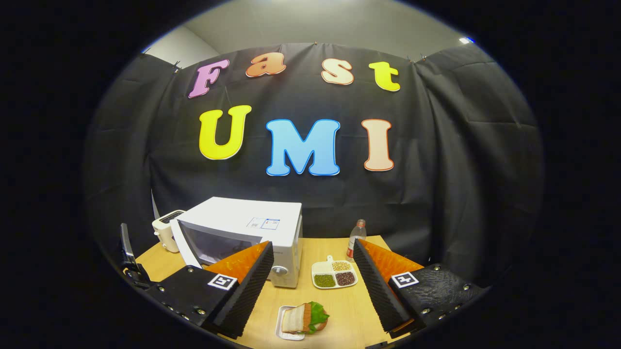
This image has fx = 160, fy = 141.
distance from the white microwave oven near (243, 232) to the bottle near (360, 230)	40 cm
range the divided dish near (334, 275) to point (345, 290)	8 cm
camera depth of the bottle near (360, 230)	52 cm
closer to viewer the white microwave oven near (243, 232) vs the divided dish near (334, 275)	The white microwave oven
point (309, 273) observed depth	47 cm
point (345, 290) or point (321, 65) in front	Point (345, 290)
